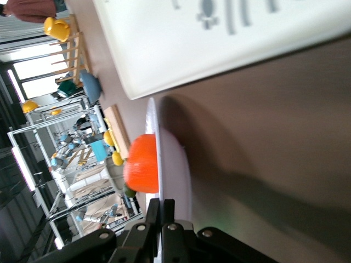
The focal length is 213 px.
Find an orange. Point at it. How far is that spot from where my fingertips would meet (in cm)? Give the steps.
Where the fingertips would meet: at (163, 209), depth ≈ 16.4 cm
Orange: at (144, 164), depth ≈ 21.9 cm
Ahead = object depth - fingertip depth = 21.9 - 16.4 = 5.5 cm
Right of the fingertips ≈ -2.3 cm
Down from the fingertips ≈ -2.7 cm
Distance = √(ahead² + right² + down²) = √(5.5² + (-2.3)² + (-2.7)²) = 6.5 cm
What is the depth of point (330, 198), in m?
0.103
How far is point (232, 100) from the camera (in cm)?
14.6
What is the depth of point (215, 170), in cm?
20.5
